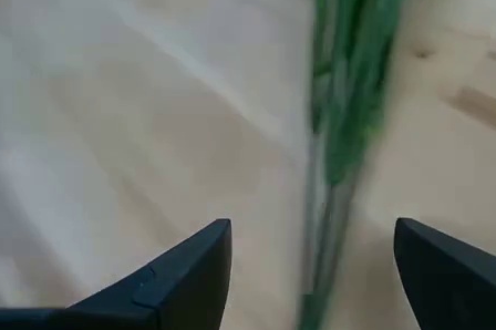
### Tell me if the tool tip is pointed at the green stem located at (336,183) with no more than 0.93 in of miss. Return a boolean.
true

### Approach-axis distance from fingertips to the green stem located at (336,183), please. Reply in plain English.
The gripper's remaining advance to be level with the green stem located at (336,183) is 29 mm.

